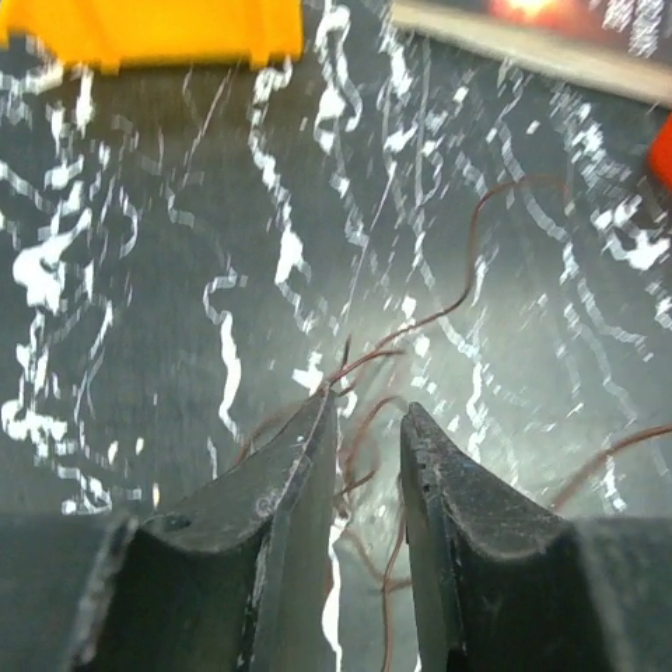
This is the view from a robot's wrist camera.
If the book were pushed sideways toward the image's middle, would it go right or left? Left
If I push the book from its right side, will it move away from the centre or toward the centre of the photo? Toward the centre
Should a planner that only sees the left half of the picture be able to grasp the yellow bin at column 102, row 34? Yes
